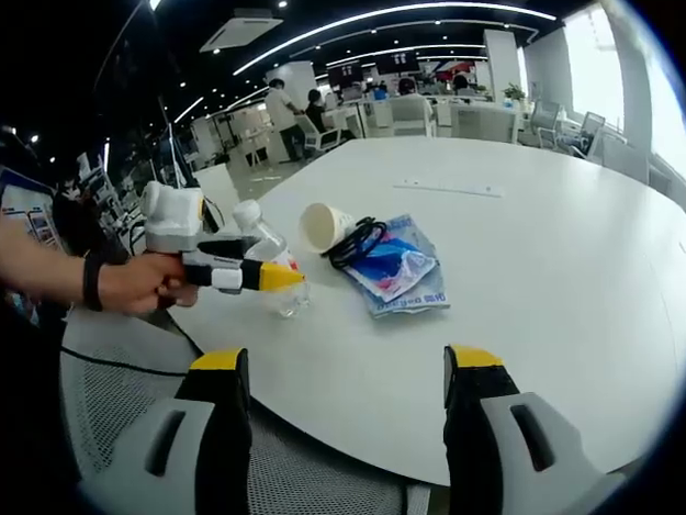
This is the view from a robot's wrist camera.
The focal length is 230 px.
Of the spot at pixel x=517, y=329 and the round white desk @ x=538, y=246, the one nearer the lens is the spot at pixel x=517, y=329.
Of the white paper cup @ x=322, y=226 and the spot at pixel x=471, y=223, the one nearer the lens is the white paper cup @ x=322, y=226.
Of the spot at pixel x=288, y=222 and the spot at pixel x=441, y=86, the one nearer the lens is the spot at pixel x=288, y=222.
Of the spot at pixel x=506, y=214 and the spot at pixel x=402, y=188, the one nearer the lens is the spot at pixel x=506, y=214.
The depth of the spot at pixel x=304, y=66 is 4435 millimetres.
distance from the round white desk @ x=538, y=246 to the white paper cup @ x=322, y=226 is roughly 388 millimetres
From the spot at pixel x=506, y=214 to the spot at pixel x=471, y=223 it is 97 millimetres.
